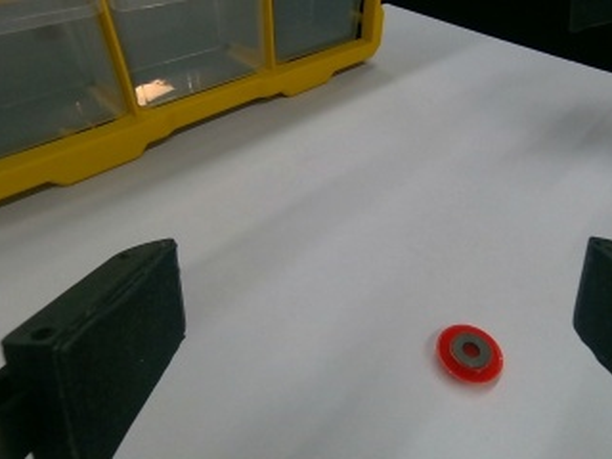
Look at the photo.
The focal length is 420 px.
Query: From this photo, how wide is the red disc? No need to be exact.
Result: 3 cm
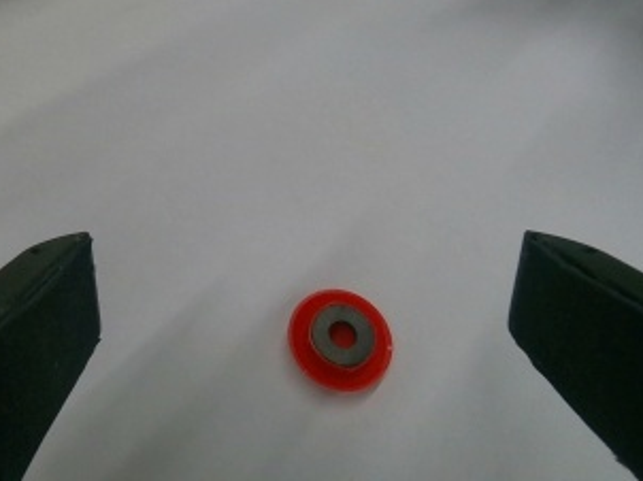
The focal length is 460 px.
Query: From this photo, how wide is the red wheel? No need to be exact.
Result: 3 cm
